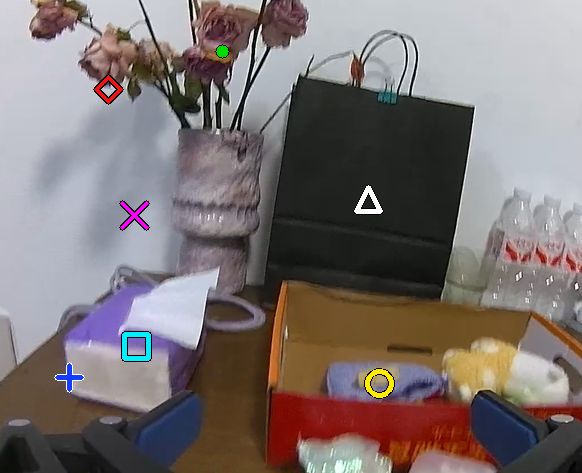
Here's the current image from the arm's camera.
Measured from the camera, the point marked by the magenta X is 70.6 cm away.
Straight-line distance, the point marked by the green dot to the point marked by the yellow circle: 38.8 cm.
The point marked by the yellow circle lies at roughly 32.3 cm from the camera.
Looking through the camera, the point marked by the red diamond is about 67.4 cm away.
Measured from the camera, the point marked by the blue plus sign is 31.6 cm away.
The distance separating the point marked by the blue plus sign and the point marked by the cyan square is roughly 7.9 cm.
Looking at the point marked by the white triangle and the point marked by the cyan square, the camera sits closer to the point marked by the cyan square.
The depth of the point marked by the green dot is 45.2 cm.
